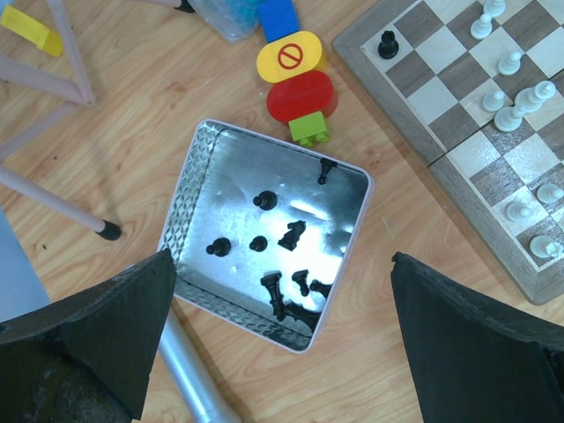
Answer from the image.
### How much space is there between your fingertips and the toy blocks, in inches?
10

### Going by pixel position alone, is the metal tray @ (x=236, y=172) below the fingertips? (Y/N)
N.

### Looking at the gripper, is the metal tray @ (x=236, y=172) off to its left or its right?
left

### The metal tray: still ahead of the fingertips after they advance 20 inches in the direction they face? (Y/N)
N.

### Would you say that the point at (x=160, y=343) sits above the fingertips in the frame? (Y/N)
N.

